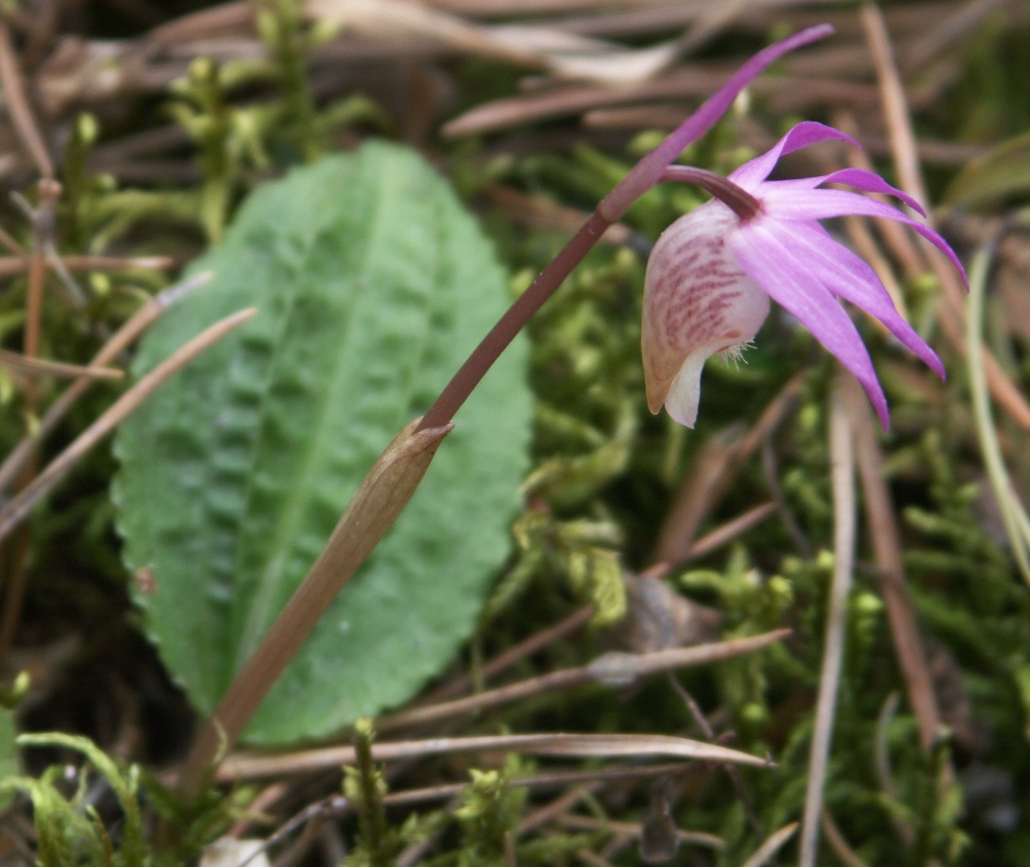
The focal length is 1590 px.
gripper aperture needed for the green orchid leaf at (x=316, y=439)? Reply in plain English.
About 33 millimetres.

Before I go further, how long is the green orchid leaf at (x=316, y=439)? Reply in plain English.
Around 52 millimetres long.

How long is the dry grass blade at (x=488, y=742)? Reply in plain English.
I'd guess 43 millimetres.

